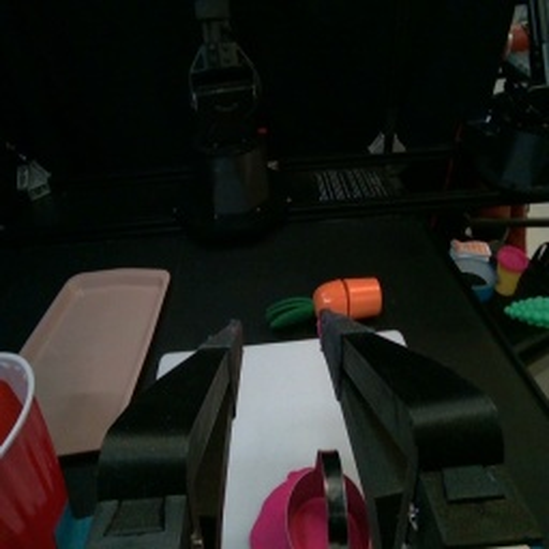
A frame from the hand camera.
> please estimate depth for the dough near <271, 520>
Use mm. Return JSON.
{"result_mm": 244}
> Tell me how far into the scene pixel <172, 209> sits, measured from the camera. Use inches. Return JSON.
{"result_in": 23.0}
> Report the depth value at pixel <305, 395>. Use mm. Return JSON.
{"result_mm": 323}
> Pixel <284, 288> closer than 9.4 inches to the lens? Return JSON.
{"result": false}
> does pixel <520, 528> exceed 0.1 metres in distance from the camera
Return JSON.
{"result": false}
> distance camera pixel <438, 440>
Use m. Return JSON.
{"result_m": 0.072}
